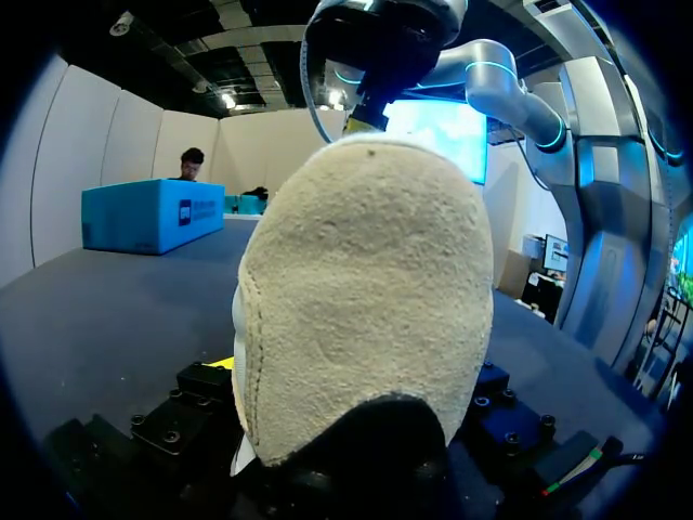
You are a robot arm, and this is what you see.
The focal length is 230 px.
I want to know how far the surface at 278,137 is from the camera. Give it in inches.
83.2

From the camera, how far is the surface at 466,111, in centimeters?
125.3

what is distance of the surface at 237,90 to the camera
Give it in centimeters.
352.1

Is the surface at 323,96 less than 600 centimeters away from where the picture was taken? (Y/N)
Y

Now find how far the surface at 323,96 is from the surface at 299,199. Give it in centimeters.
517.7

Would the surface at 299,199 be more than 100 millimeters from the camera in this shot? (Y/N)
N

